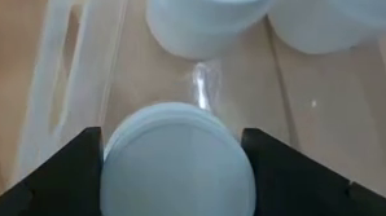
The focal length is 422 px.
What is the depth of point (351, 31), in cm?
12.2
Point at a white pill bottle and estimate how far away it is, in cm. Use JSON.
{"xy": [179, 185], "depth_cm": 8.6}
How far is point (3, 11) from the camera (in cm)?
15.4
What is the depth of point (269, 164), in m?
0.086
